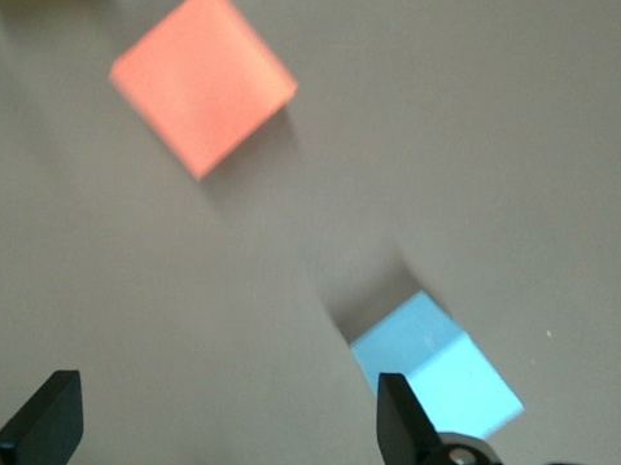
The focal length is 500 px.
Query: Is the gripper opening of 11 cm wide enough to fit around the orange block at (200, 77)?
Result: yes
Query: Identify the direction, left or right, in which the orange block at (200, 77) must move to be horizontally centred in the picture.
Result: right
